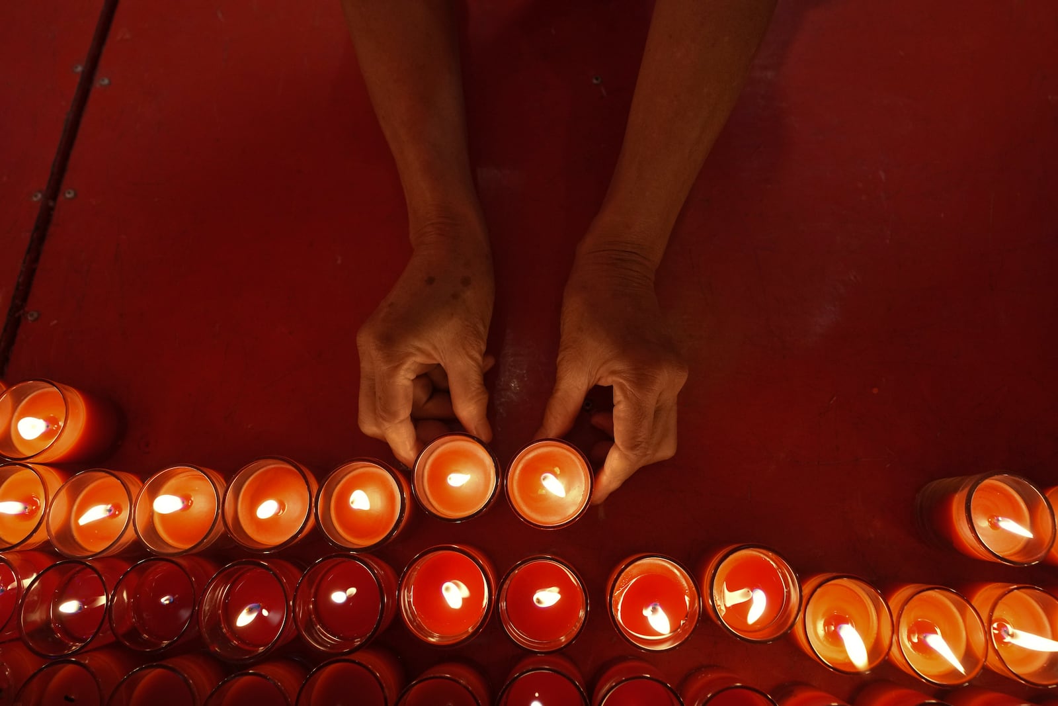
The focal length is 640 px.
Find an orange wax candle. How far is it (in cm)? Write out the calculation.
Pixel: (653, 601)
Opposite edges: (624, 561), (680, 642)
Size in pixels = √((680 - 624)² + (642 - 561)²) = 98 px
Real size ≈ 5.3 cm
Depth = focal length · real size / size in pixels = 640 · 5.3 / 98 = 34.6 cm
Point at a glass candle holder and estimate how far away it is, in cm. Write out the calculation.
Pixel: (69, 607)
Opposite edges: (30, 648), (116, 559)
Size in pixels = √((116 - 30)² + (648 - 559)²) = 124 px
Real size ≈ 6.8 cm
Depth = focal length · real size / size in pixels = 640 · 6.8 / 124 = 35.1 cm
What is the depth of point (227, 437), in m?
0.409
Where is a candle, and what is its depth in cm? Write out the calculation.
Pixel: (248, 609)
Opposite edges: (214, 652), (285, 561)
Size in pixels = √((285 - 214)² + (652 - 561)²) = 115 px
Real size ≈ 6.3 cm
Depth = focal length · real size / size in pixels = 640 · 6.3 / 115 = 35.1 cm
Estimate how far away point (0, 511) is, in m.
0.377
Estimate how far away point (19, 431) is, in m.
0.394
